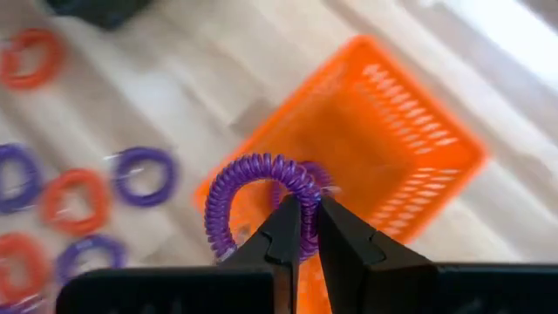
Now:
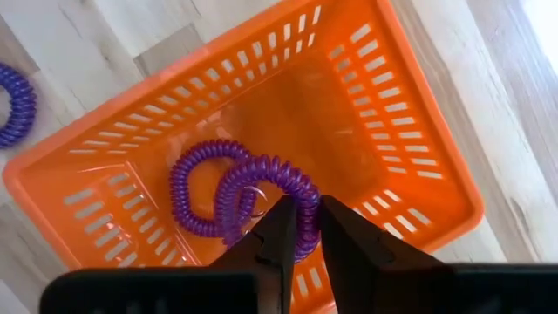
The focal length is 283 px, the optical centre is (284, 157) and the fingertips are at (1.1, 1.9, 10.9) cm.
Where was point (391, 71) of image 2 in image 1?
[396, 85]
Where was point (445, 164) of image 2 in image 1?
[456, 133]
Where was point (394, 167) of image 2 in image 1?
[420, 149]
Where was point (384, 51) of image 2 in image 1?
[390, 76]
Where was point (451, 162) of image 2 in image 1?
[460, 132]
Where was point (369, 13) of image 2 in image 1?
[370, 57]
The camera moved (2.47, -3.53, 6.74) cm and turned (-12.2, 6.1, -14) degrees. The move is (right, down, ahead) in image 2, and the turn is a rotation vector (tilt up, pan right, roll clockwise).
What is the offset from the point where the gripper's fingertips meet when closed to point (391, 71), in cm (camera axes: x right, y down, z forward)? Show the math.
Match in image 1: (396, 85)
Lens distortion: small
With the camera's turn undone = (396, 85) rotated by (12.2, -6.1, 14) degrees = (391, 49)
Disparity in y = 49 - 71 = -22 px
Pixels from centre = 49 - 157 = -108 px
Depth = (focal length * move down - pixels from centre * move ahead) / disparity = (283 * (-3.53) - (-108) * 6.74) / (-22) = (-998.99 - (-727.92)) / (-22) = -271.07 / (-22) = 12.3 cm
Right of the camera = (x - centre x) * depth / focal length = (391 - 284) * 12.3 / 283 = 4.7 cm
Down from the camera = (y - centre y) * depth / focal length = (71 - 157) * 12.3 / 283 = -3.7 cm
From the fingertips = (right, down, depth) - fingertips = (4.7, -3.7, 12.3) - (1.1, 1.9, 10.9) = (3.6, -5.6, 1.4) cm
Between the fingers? no
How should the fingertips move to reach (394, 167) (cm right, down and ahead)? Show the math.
Match in image 1: (420, 149)
Lens distortion: small
With the camera's turn undone = (420, 149) rotated by (12.2, -6.1, 14) degrees = (392, 119)
Disparity in y = 119 - 167 = -48 px
Pixels from centre = 119 - 157 = -38 px
Depth = (focal length * move down - pixels from centre * move ahead) / disparity = (283 * (-3.53) - (-38) * 6.74) / (-48) = (-998.99 - (-256.12)) / (-48) = -742.87 / (-48) = 15.5 cm
Right of the camera = (x - centre x) * depth / focal length = (394 - 284) * 15.5 / 283 = 6.0 cm
Down from the camera = (y - centre y) * depth / focal length = (167 - 157) * 15.5 / 283 = 0.5 cm
From the fingertips = (right, down, depth) - fingertips = (6.0, 0.5, 15.5) - (1.1, 1.9, 10.9) = (4.9, -1.4, 4.6) cm
Between the fingers? no
